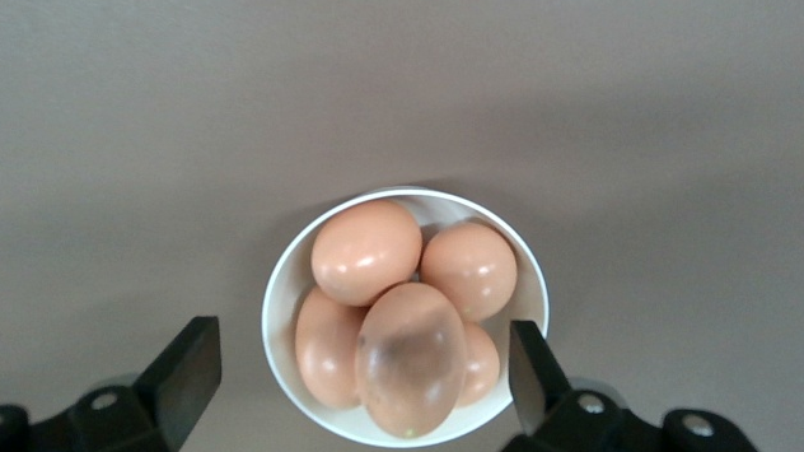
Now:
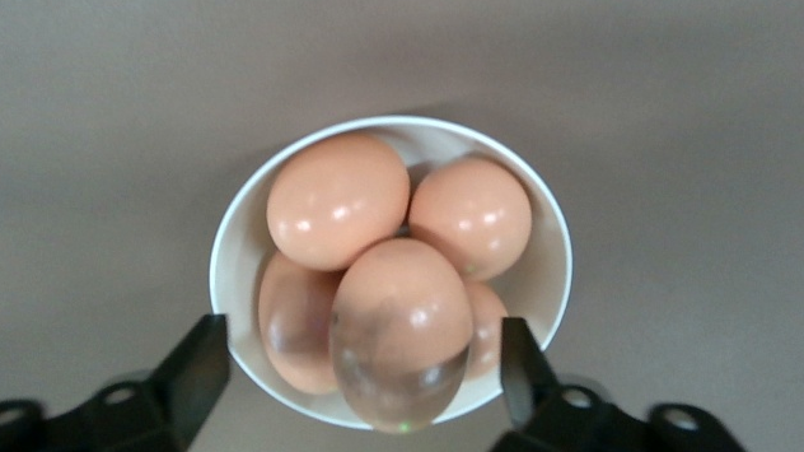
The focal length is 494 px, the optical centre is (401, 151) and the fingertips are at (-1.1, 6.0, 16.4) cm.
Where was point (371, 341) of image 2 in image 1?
[389, 359]
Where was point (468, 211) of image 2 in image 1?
[467, 264]
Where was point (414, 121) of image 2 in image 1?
[426, 193]
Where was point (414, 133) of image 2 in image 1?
[427, 200]
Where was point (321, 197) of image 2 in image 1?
[355, 248]
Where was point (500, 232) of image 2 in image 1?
[491, 282]
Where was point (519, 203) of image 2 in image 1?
[507, 259]
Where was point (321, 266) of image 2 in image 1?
[351, 302]
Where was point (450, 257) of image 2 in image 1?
[452, 300]
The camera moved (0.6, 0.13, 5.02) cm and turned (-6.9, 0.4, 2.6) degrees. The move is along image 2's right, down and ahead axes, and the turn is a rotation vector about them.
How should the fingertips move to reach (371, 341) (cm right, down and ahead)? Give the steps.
Match in image 1: (389, 359)
Lens distortion: small
Corrected for the turn = (389, 359) rotated by (6.9, -0.4, -2.6) degrees = (394, 292)
Disparity in y = 292 - 341 = -49 px
Pixels from centre = 292 - 151 = 141 px
Depth = (focal length * move down - pixels from centre * move ahead) / disparity = (494 * 0.13 - 141 * 5.02) / (-49) = (64.22 - 707.82) / (-49) = -643.6 / (-49) = 13.1 cm
Right of the camera = (x - centre x) * depth / focal length = (371 - 401) * 13.1 / 494 = -0.8 cm
Down from the camera = (y - centre y) * depth / focal length = (341 - 151) * 13.1 / 494 = 5.0 cm
Offset = (right, down, depth) - fingertips = (-0.8, 5.0, 13.1) - (-1.1, 6.0, 16.4) = (0.3, -1.0, -3.3) cm
Is that point where the fingertips would close? maybe
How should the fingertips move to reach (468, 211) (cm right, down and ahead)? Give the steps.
Match in image 1: (467, 264)
Lens distortion: small
Corrected for the turn = (467, 264) rotated by (6.9, -0.4, -2.6) degrees = (466, 200)
Disparity in y = 200 - 211 = -11 px
Pixels from centre = 200 - 151 = 49 px
Depth = (focal length * move down - pixels from centre * move ahead) / disparity = (494 * 0.13 - 49 * 5.02) / (-11) = (64.22 - 245.98) / (-11) = -181.76 / (-11) = 16.5 cm
Right of the camera = (x - centre x) * depth / focal length = (468 - 401) * 16.5 / 494 = 2.2 cm
Down from the camera = (y - centre y) * depth / focal length = (211 - 151) * 16.5 / 494 = 2.0 cm
Offset = (right, down, depth) - fingertips = (2.2, 2.0, 16.5) - (-1.1, 6.0, 16.4) = (3.3, -4.0, 0.1) cm
Is that point where the fingertips would close? no
